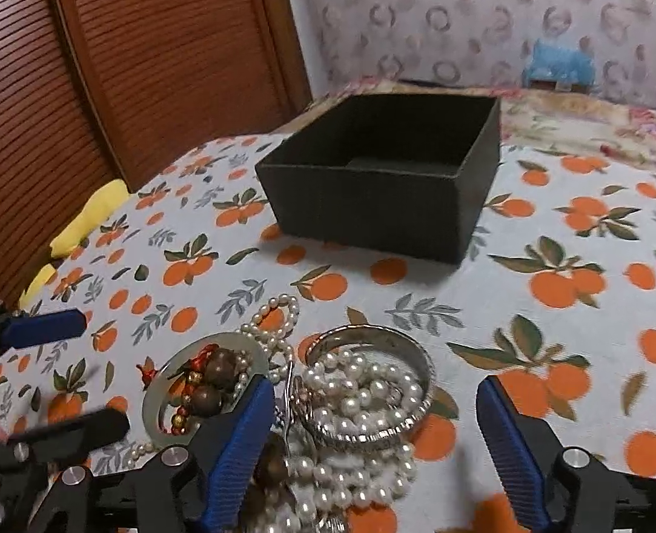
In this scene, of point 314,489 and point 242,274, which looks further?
point 242,274

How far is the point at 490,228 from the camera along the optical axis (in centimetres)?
21.4

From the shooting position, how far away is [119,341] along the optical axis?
0.229 metres

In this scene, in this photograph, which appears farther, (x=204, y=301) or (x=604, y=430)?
(x=204, y=301)

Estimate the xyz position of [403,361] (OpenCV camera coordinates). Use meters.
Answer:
(0.034, 0.043, 0.162)

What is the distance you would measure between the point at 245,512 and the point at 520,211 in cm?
22.7

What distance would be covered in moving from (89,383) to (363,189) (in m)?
0.216

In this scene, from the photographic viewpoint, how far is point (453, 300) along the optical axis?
18.1 cm

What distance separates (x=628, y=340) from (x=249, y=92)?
130.1cm

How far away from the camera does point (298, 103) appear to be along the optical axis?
140.5cm

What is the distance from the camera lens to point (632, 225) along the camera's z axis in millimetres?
182

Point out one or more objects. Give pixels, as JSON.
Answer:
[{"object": "silver bangle", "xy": [371, 386]}, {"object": "wooden slatted wardrobe", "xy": [74, 32]}]

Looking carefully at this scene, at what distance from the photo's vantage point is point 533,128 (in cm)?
92.6

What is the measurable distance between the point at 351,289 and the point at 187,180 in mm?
285

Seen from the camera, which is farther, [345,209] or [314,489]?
[345,209]

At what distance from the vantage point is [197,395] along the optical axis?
0.148m

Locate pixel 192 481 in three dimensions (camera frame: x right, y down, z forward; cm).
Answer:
(-3.2, 4.7, 6.9)

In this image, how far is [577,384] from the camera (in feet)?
0.418
